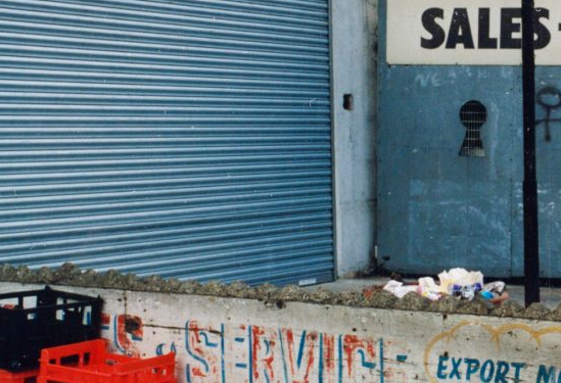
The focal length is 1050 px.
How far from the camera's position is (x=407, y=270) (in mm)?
14143

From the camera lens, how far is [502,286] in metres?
8.62

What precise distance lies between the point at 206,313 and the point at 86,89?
5.74m

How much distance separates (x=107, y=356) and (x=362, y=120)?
8.86 meters

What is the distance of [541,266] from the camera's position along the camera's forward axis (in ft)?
43.7

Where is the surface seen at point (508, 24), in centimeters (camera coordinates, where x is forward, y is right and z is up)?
(1312, 289, 213)

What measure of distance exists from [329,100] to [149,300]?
27.2ft

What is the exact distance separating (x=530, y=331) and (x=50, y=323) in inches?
103

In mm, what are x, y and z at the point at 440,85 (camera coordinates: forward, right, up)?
(13572, 2092, 1388)

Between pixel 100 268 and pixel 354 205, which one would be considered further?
pixel 354 205

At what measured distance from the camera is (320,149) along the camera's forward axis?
1377 cm

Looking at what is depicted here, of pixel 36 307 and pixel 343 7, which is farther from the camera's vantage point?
pixel 343 7

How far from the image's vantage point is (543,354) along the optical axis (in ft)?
15.1

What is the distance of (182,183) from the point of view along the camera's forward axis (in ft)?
39.2

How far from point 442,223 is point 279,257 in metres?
2.25

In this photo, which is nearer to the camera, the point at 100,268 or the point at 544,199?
the point at 100,268

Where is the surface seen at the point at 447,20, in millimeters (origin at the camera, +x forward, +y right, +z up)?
(13409, 2149, 2206)

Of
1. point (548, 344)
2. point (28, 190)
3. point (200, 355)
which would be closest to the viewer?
point (548, 344)

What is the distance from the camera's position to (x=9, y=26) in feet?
33.3

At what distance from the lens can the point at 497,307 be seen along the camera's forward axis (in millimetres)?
4770

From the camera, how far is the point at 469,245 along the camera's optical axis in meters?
13.6

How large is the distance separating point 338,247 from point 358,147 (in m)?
1.40

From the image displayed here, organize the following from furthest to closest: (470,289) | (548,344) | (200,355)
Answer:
1. (470,289)
2. (200,355)
3. (548,344)
